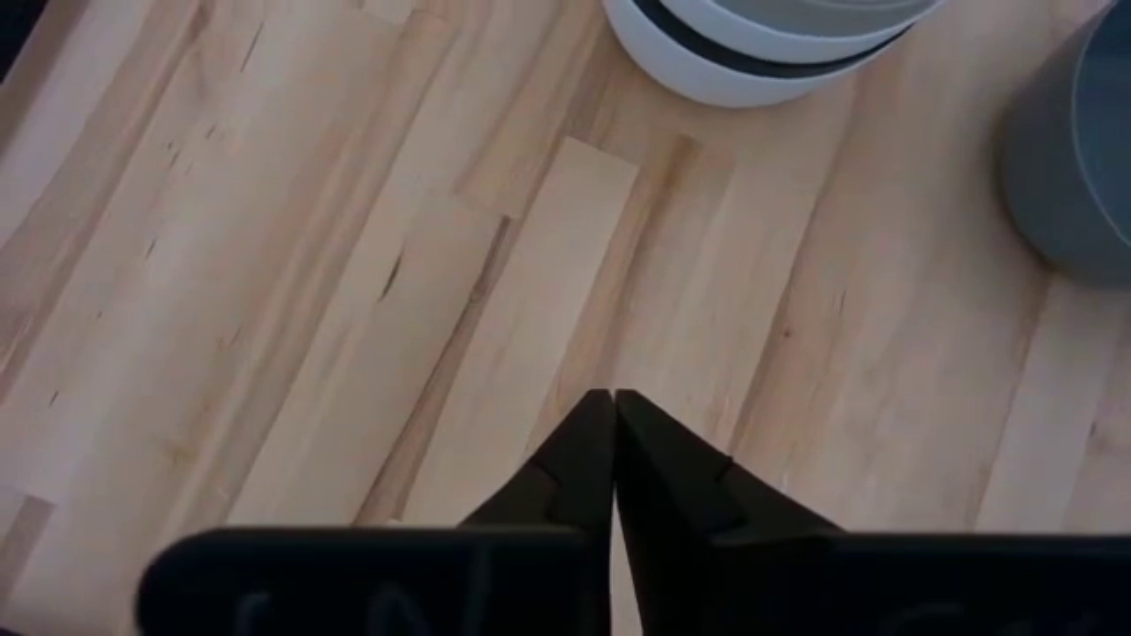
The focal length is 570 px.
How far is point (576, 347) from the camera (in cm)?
27.9
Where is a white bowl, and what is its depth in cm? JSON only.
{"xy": [716, 76], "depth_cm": 25.1}
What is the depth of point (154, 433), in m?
0.26
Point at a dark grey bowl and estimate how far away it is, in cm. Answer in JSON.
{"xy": [1066, 158], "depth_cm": 25.8}
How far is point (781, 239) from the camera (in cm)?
29.4
